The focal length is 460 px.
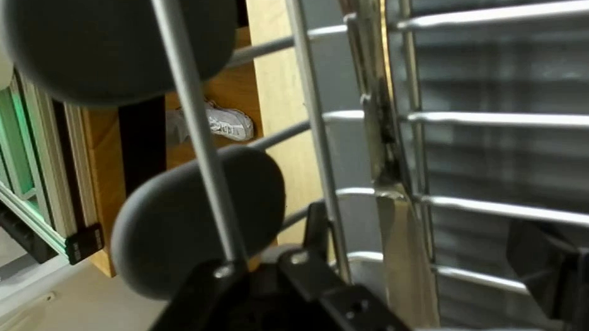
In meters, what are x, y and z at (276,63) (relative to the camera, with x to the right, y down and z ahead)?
(-0.009, -0.055, 0.253)

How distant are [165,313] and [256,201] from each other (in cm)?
5.1

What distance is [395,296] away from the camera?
0.171 metres

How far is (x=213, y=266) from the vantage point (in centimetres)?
11.5

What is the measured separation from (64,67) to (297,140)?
166mm

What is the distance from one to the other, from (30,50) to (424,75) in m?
0.126

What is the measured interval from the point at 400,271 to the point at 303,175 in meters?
0.117

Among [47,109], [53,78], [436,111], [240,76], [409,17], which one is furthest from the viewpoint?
[240,76]

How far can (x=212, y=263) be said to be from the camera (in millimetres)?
116

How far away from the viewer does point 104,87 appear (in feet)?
0.371

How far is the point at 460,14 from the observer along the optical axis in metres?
0.148

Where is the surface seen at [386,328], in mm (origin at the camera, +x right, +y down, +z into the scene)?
(18, 31, 86)

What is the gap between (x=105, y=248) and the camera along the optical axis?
0.535 m

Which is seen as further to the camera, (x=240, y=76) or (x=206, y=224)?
(x=240, y=76)

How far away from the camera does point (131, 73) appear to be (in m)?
0.116

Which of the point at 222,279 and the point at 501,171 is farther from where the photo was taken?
the point at 501,171

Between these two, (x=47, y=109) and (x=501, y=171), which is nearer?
(x=501, y=171)

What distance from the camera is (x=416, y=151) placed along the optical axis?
162 mm

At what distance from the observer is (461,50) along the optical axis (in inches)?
6.30

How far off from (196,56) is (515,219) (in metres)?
0.116

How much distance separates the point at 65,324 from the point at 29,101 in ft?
5.761

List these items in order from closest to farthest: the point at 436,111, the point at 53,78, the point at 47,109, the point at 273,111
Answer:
the point at 53,78 < the point at 436,111 < the point at 273,111 < the point at 47,109

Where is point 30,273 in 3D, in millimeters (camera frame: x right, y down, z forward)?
(-991, 410, 1830)
